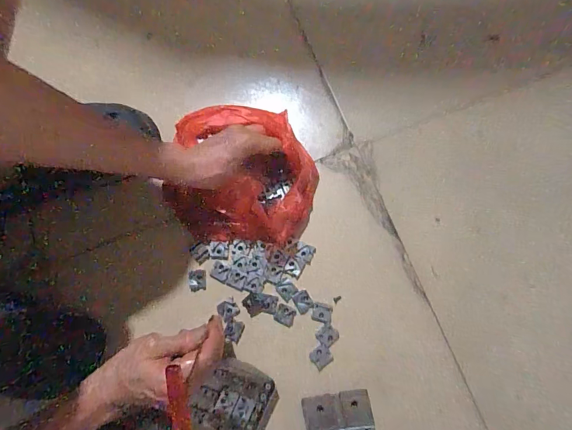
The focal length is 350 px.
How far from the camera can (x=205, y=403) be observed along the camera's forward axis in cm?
42.9

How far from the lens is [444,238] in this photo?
0.500 metres

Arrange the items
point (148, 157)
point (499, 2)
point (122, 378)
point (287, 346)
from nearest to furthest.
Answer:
point (122, 378), point (148, 157), point (287, 346), point (499, 2)

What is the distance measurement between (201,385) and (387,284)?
0.907 feet

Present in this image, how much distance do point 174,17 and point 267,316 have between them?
21.67 inches

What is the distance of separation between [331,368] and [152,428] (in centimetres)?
23.2

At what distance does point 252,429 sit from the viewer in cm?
42.8

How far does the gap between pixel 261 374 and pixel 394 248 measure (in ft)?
0.816

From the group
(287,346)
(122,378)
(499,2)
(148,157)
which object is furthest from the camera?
(499,2)

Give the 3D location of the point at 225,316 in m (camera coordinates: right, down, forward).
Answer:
(-0.084, 0.139, 0.482)

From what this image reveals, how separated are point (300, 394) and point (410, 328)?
0.567 ft

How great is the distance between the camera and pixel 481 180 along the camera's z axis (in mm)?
509

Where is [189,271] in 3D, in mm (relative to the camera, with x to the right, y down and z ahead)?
(-136, 80, 496)

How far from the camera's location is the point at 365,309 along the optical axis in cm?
48.3

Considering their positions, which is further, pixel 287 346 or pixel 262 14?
pixel 262 14

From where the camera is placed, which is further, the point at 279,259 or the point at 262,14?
the point at 262,14

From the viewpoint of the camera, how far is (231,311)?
1.587 ft

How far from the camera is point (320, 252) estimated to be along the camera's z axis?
1.637ft

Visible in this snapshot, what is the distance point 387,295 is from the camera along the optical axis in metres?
0.488

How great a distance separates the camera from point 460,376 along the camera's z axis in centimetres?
45.8

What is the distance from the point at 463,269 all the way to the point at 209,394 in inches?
15.01

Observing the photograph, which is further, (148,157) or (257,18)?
(257,18)

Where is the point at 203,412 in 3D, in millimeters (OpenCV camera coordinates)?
(-100, 240, 427)
